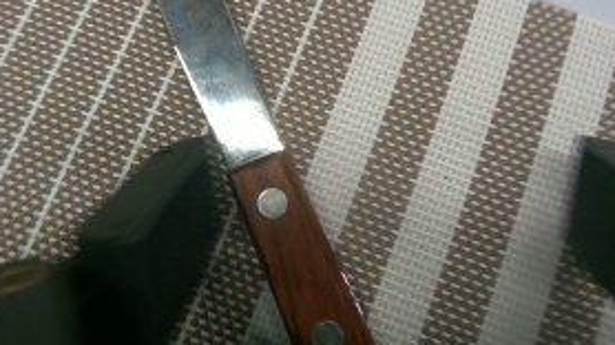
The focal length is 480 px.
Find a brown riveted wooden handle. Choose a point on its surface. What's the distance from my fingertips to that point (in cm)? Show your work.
Where the fingertips would meet: at (384, 164), depth ≈ 11.2 cm
Brown riveted wooden handle: at (313, 295), depth ≈ 8.9 cm
Forward = object depth - fingertip depth = 8.9 - 11.2 = -2.3 cm
Right of the fingertips ≈ -1.5 cm
Down from the fingertips ≈ 2.3 cm
Total distance = √(forward² + right² + down²) = √((-2.3)² + (-1.5)² + 2.3²) = 3.6 cm
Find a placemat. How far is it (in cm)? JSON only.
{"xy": [439, 78], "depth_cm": 10.9}
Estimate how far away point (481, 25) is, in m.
0.111
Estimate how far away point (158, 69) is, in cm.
11.0
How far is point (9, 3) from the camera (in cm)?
11.3
